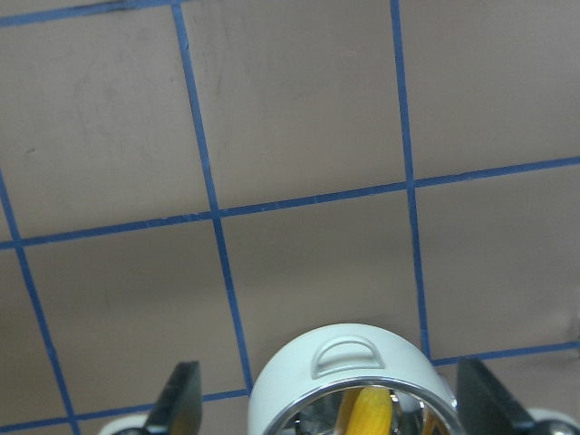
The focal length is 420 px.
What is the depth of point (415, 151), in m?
0.501
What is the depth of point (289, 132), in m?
0.489
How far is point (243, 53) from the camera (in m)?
0.469
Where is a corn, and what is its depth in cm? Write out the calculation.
Location: (372, 416)
Endpoints: (352, 410), (391, 410)
Span in pixels = 391 − 352 = 39 px
True span ≈ 4.4 cm
Distance = focal length × true span ÷ span in pixels = 420 × 4.4 ÷ 39 = 47.4 cm
